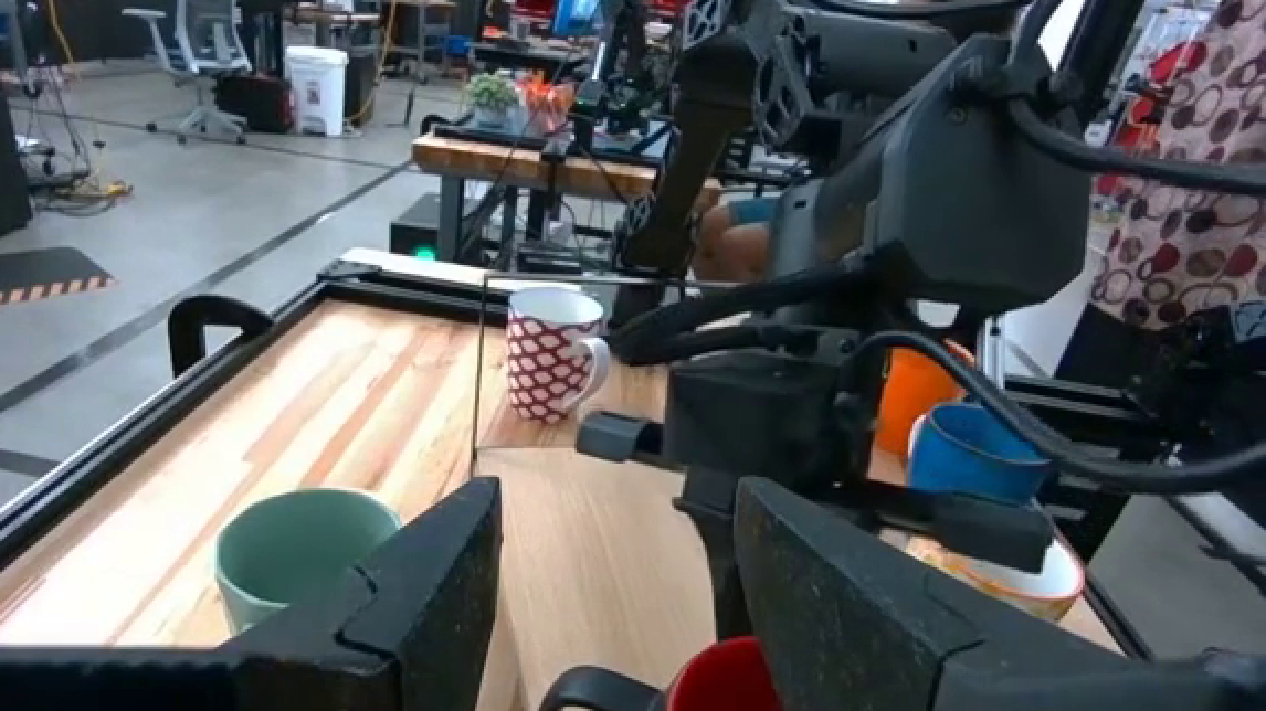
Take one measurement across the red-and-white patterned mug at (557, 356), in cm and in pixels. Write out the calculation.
Real size: about 12.2 cm
Endpoints: (557, 288), (557, 420)
Apparent size = 420 - 288 = 132 px
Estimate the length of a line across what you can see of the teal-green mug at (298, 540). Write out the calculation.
Real size: about 8.6 cm
Endpoints: (218, 583), (379, 499)
Apparent size = sqrt((379 - 218)^2 + (583 - 499)^2) = 182 px
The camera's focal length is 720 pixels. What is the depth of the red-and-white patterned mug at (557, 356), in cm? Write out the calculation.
Depth = focal length * real size / apparent size = 720 * 12.2 / 132 = 66.5 cm
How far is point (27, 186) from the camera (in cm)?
352.3
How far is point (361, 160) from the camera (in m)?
5.245
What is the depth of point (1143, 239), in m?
2.455
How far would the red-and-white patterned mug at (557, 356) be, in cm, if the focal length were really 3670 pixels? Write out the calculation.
Depth = focal length * real size / apparent size = 3670 * 12.2 / 132 = 339.2 cm
